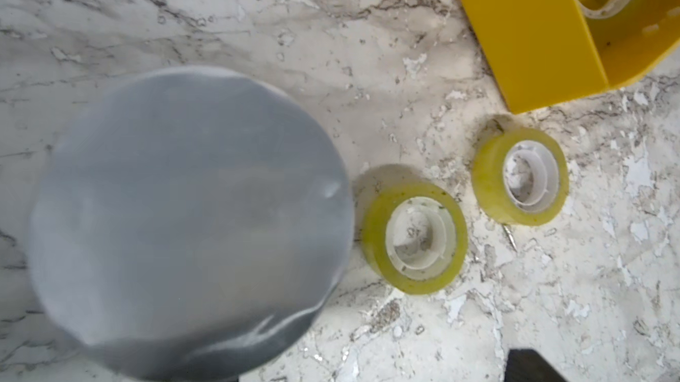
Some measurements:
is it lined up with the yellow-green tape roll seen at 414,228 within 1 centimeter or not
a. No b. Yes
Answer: a
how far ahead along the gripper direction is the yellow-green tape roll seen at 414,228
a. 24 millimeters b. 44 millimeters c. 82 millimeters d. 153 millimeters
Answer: c
